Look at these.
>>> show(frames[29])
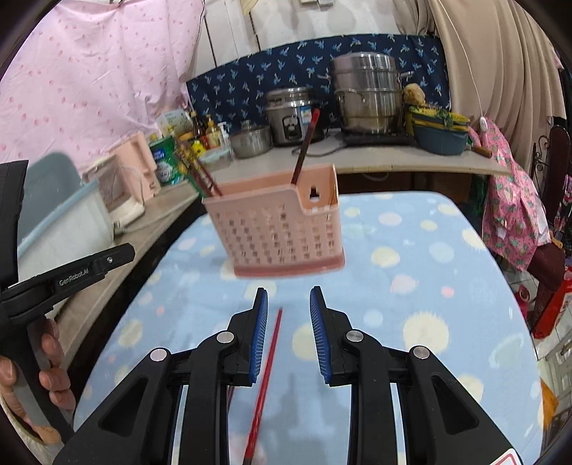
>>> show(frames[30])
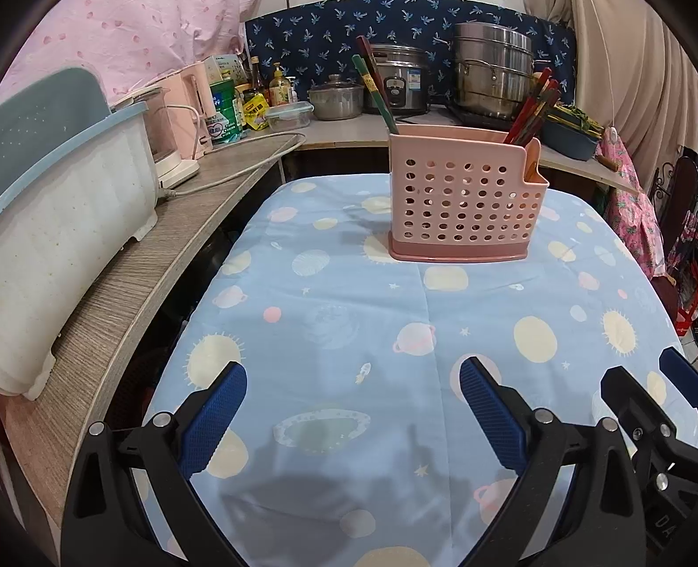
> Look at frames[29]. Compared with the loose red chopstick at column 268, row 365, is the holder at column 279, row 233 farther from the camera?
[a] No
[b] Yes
[b]
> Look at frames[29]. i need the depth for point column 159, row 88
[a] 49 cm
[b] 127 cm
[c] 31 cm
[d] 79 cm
[d]
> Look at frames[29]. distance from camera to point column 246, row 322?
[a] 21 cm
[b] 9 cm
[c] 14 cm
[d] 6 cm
[b]
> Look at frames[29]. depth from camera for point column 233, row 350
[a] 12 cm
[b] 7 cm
[b]
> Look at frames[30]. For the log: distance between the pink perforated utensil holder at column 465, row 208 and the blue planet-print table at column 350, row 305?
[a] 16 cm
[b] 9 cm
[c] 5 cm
[a]
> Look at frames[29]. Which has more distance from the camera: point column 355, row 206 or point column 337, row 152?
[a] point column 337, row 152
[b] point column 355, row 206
[a]
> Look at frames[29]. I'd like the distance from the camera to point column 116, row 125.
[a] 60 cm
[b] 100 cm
[a]
